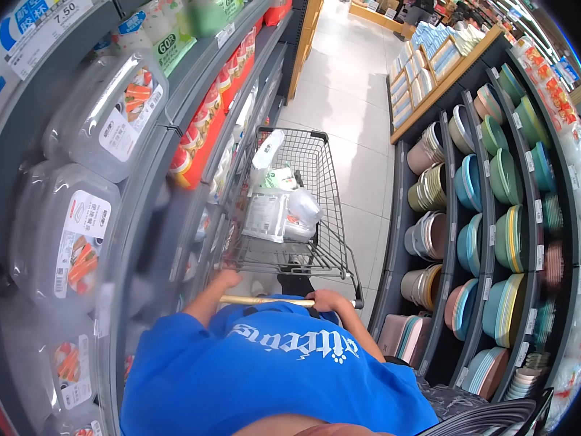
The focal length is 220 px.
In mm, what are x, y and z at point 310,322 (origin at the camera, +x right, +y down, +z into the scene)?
(46, 224, 444)

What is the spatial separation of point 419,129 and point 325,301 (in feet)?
5.869

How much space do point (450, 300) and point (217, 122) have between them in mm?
1436

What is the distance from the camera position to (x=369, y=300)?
1.696m

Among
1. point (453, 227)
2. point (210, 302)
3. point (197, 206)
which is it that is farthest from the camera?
point (453, 227)

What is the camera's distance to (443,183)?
1.290m

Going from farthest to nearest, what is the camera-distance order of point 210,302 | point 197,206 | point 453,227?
1. point 453,227
2. point 197,206
3. point 210,302

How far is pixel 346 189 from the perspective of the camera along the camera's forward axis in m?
1.864

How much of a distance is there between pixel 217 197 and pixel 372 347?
783 mm

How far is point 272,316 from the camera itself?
48.5cm

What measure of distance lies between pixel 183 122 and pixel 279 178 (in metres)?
0.895

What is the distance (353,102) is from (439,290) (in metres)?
2.041

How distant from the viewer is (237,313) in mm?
616

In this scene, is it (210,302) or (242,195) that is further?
(242,195)

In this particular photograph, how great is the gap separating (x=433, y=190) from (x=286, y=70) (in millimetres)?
1450

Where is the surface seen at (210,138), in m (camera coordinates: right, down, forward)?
(-0.235, -0.240, 0.609)

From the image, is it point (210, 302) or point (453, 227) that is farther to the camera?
point (453, 227)

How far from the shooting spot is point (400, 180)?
183.1 cm

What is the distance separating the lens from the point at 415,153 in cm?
176.1

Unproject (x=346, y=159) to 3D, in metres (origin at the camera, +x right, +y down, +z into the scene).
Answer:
(0.504, -0.523, 1.922)

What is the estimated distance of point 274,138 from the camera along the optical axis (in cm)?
105.1

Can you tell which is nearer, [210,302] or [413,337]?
[210,302]

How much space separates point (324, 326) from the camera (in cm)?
40.6
